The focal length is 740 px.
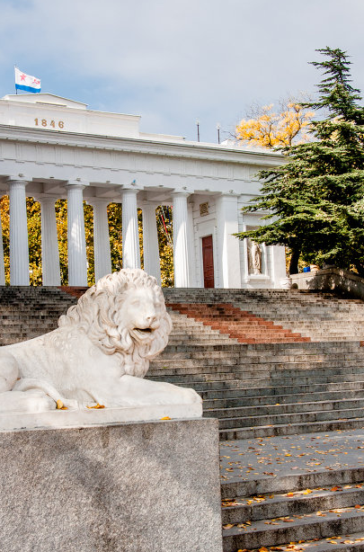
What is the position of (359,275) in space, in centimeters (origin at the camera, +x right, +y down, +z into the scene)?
(819, -2, 3416)

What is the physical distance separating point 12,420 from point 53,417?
24cm

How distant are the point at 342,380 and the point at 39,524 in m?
12.4

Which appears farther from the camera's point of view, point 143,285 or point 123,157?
point 123,157

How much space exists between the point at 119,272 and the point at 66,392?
86 cm

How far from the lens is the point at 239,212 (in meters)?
44.5

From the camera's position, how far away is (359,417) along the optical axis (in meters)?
13.7

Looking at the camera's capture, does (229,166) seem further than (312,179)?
Yes

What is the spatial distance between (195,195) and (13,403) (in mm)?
40938

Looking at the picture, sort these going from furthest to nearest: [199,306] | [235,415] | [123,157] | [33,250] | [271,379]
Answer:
[33,250] > [123,157] > [199,306] > [271,379] > [235,415]

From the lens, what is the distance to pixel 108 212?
168 feet

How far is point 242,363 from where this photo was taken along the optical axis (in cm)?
1599

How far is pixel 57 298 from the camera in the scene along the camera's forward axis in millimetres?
25121

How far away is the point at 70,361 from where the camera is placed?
4.94 meters

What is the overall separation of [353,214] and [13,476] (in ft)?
95.2

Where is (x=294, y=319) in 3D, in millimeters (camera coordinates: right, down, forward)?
(3634, 1410, 23987)

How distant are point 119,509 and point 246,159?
133 feet

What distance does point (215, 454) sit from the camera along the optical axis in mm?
4629

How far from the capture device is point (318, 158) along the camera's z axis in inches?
1339

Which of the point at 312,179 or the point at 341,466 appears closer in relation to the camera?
the point at 341,466

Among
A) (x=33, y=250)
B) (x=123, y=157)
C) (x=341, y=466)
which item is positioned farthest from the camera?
(x=33, y=250)

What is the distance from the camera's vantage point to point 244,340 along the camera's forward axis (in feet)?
66.5

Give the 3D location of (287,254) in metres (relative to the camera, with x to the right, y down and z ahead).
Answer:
(6.08, -1.22, 42.90)
